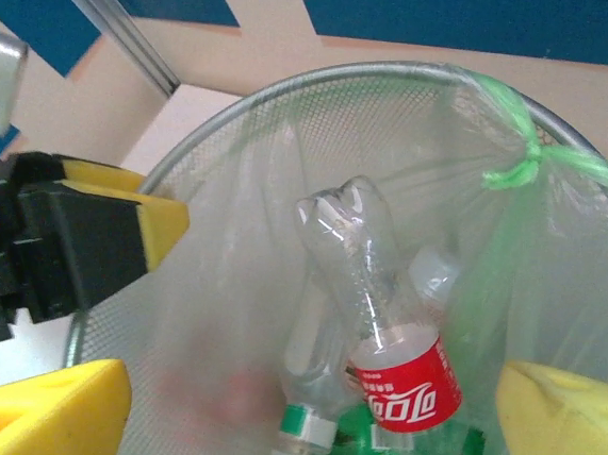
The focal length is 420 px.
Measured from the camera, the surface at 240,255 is 295 millimetres away.
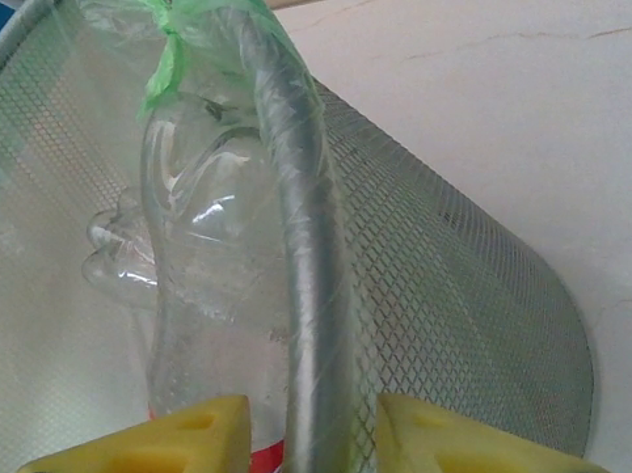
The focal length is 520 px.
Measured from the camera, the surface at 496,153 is 361 millimetres away.
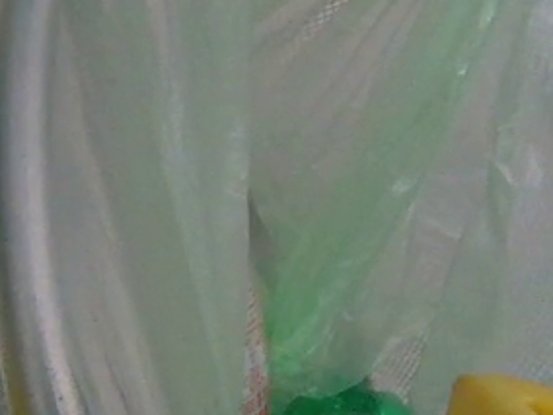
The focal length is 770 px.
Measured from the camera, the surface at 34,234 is 78 millimetres away.
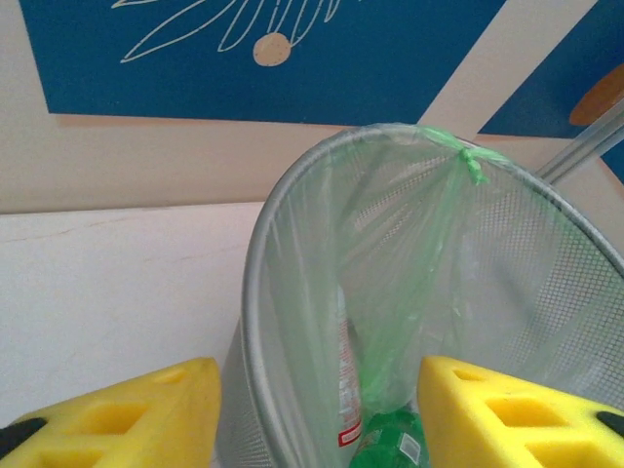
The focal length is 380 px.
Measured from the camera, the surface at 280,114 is 425 millimetres away.
